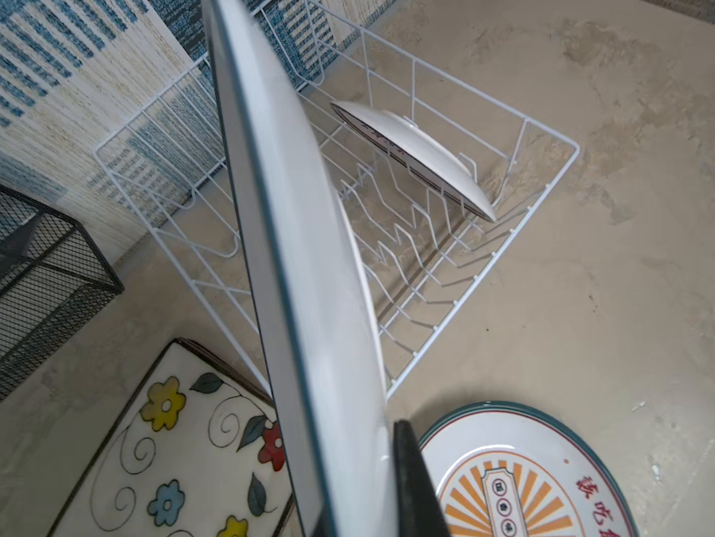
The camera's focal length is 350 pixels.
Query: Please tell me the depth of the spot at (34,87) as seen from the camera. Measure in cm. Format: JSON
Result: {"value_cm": 37.3}
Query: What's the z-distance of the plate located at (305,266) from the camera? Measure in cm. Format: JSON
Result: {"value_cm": 6.3}
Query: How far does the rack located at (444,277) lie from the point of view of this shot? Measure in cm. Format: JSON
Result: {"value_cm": 40.2}
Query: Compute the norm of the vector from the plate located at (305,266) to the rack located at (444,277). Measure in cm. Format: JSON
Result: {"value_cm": 35.7}
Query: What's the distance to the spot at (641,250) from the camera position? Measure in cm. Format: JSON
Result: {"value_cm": 35.5}
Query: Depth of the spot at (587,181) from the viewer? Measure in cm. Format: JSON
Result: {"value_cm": 39.4}
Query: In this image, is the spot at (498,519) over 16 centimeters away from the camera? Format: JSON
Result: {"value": true}
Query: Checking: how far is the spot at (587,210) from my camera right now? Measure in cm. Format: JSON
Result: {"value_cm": 38.3}
